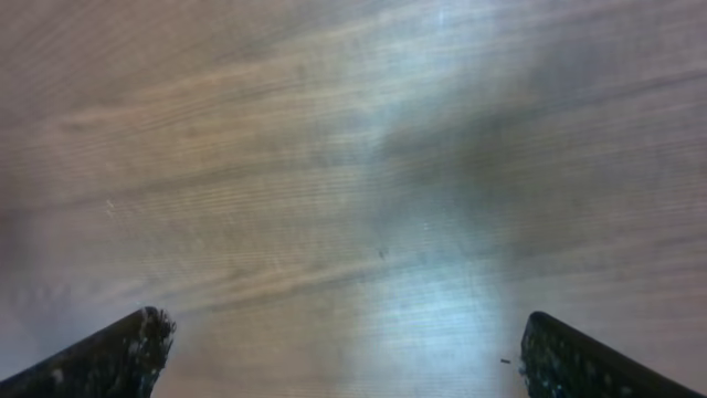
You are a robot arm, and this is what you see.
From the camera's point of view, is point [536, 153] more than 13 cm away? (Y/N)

Y

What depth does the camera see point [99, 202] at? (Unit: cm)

About 33.5 cm from the camera.

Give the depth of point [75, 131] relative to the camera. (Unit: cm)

About 31.6 cm from the camera.

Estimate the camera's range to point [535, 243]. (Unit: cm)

The depth is 23.7 cm.

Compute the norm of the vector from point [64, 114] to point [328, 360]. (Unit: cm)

Straight line: 32.0 cm.

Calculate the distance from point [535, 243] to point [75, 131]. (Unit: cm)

Around 38.6 cm, point to point.

